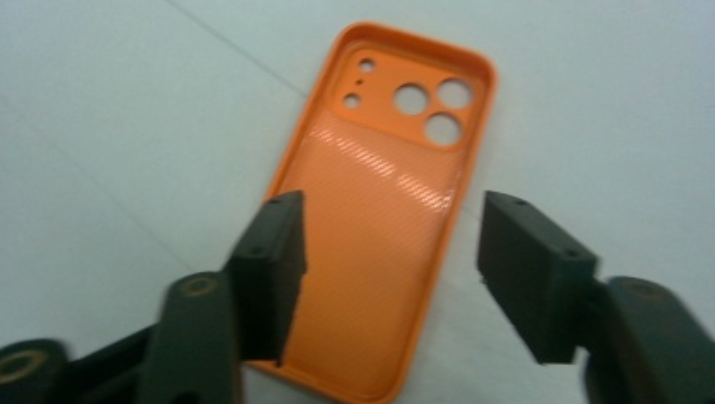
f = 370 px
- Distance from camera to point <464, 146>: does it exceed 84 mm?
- Yes
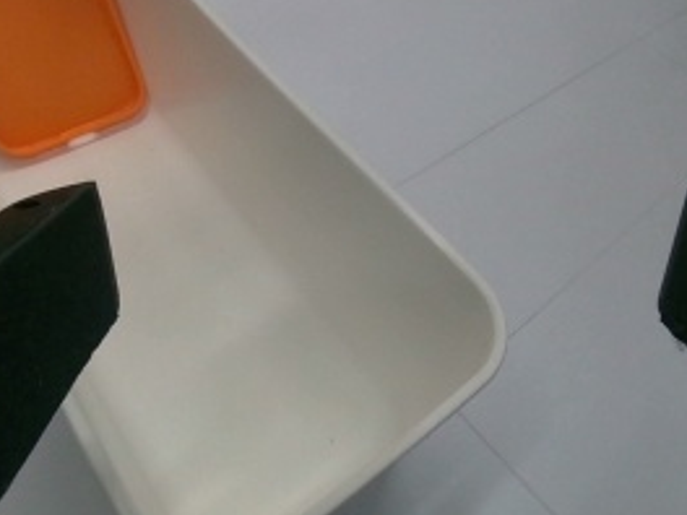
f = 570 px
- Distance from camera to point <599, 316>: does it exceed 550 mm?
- No
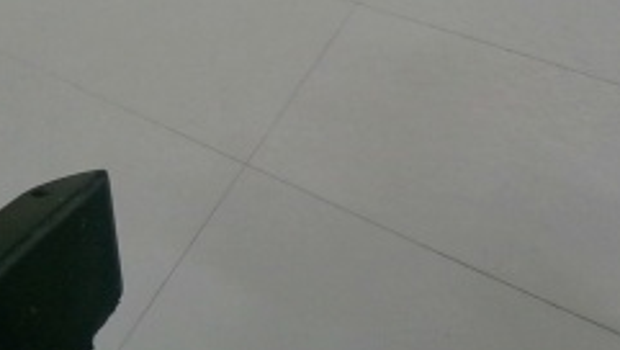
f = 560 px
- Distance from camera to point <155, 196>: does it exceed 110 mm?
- Yes
